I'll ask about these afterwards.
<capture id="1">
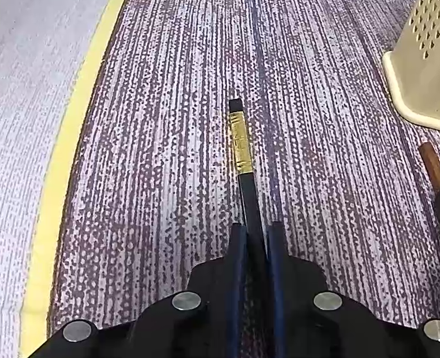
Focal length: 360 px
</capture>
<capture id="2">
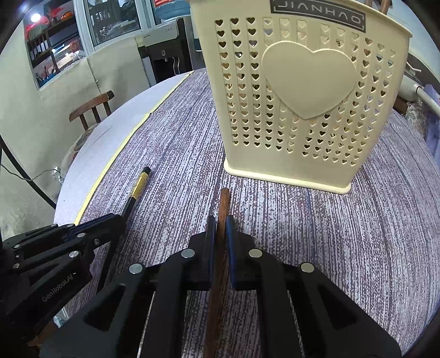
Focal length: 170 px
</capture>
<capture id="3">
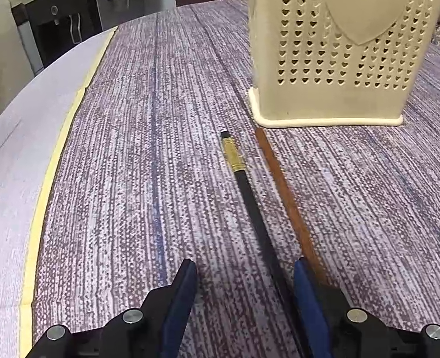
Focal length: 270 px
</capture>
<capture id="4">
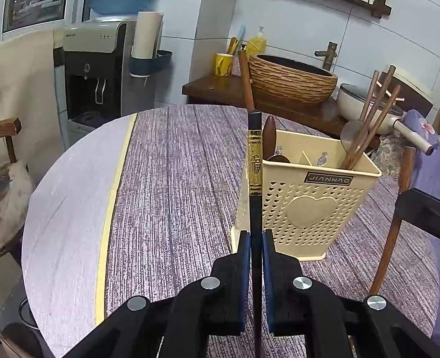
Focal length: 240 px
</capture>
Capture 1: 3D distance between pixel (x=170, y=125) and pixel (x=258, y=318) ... 90 millimeters
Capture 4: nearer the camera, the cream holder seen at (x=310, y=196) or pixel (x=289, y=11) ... the cream holder seen at (x=310, y=196)
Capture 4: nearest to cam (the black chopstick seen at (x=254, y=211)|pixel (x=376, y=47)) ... the black chopstick seen at (x=254, y=211)
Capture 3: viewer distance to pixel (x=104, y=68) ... 324 millimeters
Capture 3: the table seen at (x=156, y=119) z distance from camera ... 218 millimeters
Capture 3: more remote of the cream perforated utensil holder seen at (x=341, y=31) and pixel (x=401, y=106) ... pixel (x=401, y=106)
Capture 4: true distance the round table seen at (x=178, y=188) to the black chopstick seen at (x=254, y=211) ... 295 millimeters
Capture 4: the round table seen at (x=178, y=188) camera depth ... 391 millimeters
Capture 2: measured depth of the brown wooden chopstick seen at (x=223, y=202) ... 141 millimeters
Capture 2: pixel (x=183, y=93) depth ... 340 millimeters
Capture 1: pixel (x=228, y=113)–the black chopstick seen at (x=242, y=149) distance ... 22 millimeters
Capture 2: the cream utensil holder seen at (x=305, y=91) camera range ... 81 millimeters
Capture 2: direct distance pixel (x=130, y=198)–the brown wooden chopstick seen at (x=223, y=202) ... 95 millimeters
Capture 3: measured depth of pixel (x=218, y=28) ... 374 millimeters
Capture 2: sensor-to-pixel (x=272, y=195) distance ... 144 millimeters
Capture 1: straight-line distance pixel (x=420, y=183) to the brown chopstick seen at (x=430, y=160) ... 15 millimeters
